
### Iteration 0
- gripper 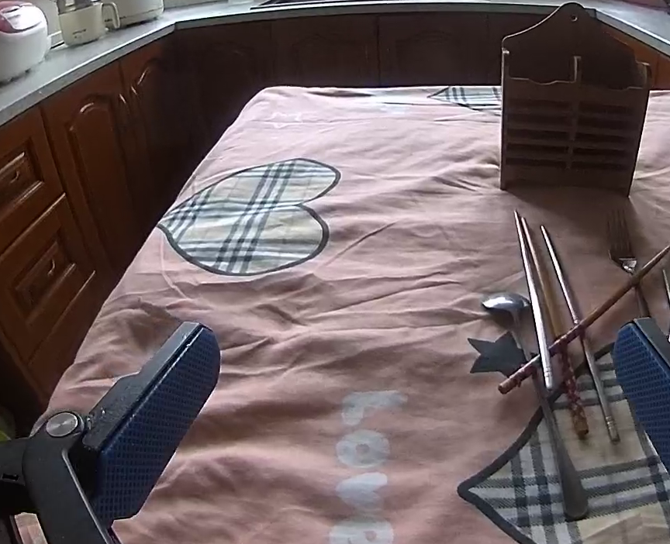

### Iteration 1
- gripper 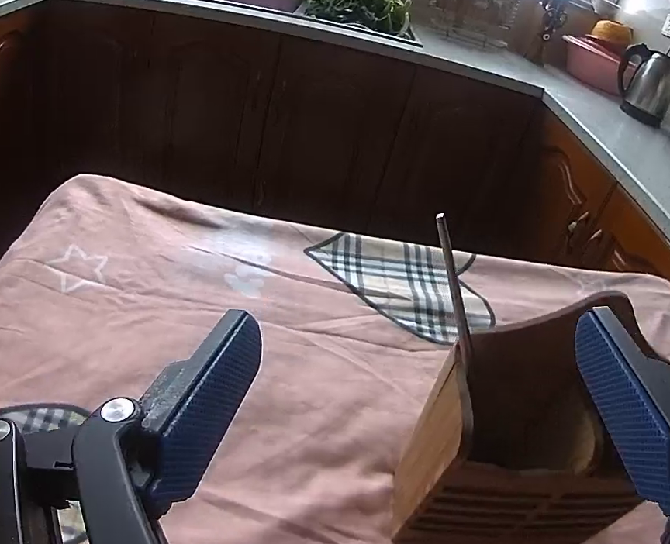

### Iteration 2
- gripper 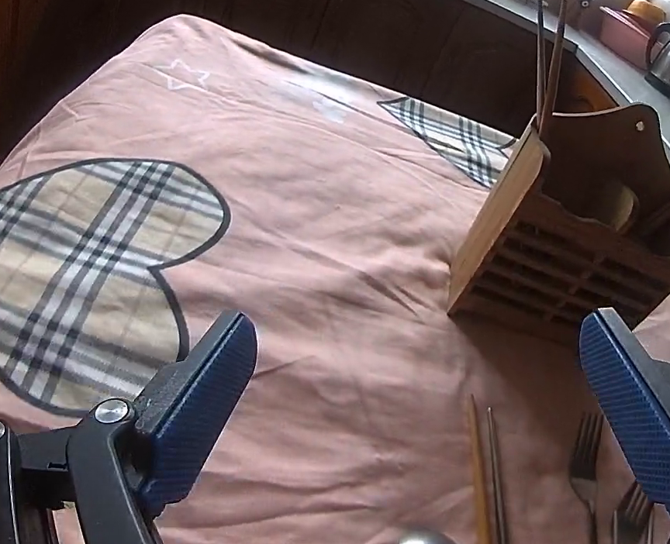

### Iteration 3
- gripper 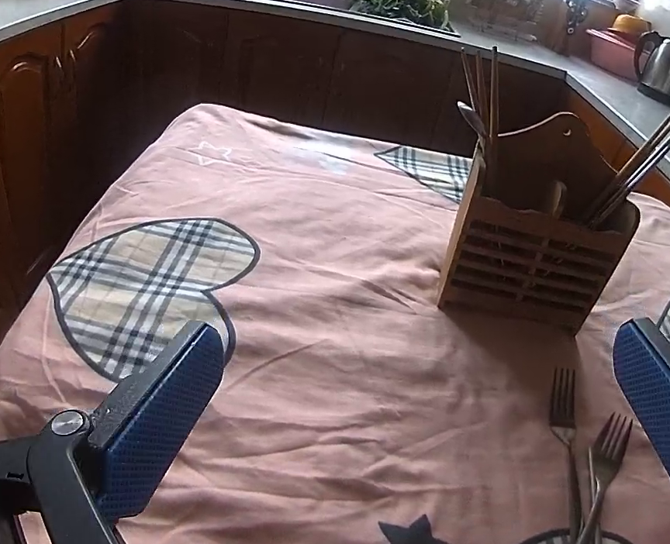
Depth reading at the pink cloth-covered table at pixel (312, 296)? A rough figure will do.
41 cm
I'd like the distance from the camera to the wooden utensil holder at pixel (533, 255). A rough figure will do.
38 cm
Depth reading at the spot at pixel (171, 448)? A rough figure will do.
9 cm
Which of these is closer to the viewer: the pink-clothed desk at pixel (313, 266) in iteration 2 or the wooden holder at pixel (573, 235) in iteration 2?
The wooden holder
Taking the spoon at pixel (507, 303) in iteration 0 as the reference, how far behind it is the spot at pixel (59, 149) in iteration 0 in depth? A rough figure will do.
68 cm
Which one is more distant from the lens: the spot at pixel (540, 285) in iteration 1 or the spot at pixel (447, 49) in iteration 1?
The spot at pixel (447, 49) in iteration 1
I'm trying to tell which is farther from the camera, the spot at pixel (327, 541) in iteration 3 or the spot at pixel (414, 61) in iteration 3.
The spot at pixel (414, 61) in iteration 3
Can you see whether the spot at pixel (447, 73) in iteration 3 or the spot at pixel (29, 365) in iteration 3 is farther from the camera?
The spot at pixel (447, 73) in iteration 3
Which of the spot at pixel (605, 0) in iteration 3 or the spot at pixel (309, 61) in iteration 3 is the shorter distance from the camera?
The spot at pixel (309, 61) in iteration 3
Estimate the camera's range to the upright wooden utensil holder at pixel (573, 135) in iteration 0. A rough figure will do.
41 cm
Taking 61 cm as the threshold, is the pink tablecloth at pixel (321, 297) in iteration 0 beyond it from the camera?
No
